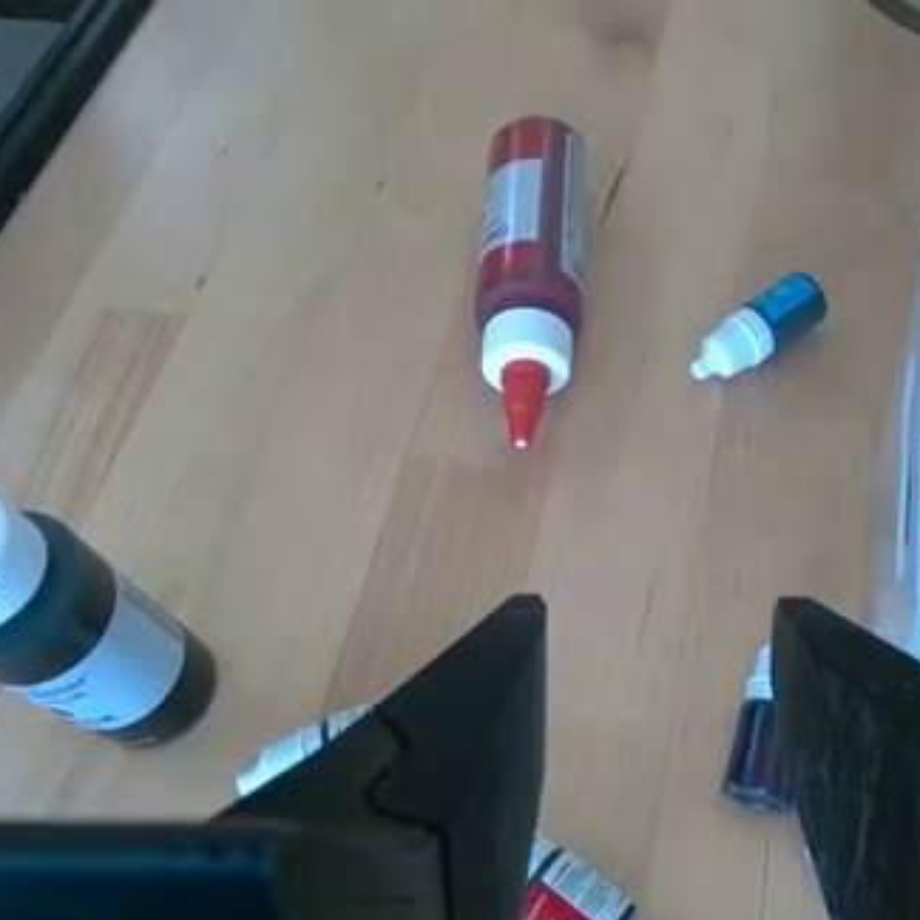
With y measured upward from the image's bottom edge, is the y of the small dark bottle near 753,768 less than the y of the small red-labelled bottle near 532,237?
yes
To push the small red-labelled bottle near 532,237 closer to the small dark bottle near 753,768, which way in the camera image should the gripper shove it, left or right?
right
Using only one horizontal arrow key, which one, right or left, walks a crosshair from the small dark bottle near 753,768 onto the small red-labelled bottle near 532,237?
left
